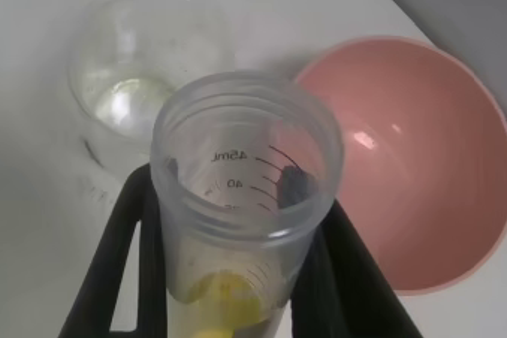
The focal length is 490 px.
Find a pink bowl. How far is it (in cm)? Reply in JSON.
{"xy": [428, 187], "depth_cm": 32.8}
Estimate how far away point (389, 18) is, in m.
0.370
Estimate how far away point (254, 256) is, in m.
0.095
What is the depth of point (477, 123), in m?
0.296
